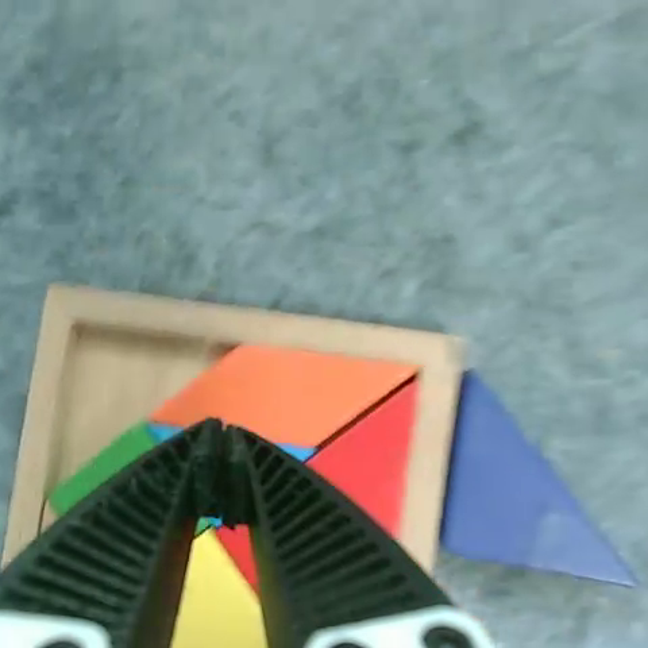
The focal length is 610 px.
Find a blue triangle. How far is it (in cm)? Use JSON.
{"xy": [510, 513], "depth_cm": 15.4}
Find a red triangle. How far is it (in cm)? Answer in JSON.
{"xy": [363, 462], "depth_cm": 16.0}
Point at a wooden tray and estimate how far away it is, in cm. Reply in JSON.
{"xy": [118, 351], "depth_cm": 18.4}
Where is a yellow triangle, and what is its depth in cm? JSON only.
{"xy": [219, 614], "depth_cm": 16.4}
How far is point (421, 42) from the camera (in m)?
0.177
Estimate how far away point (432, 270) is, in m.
0.171
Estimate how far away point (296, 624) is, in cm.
7.8
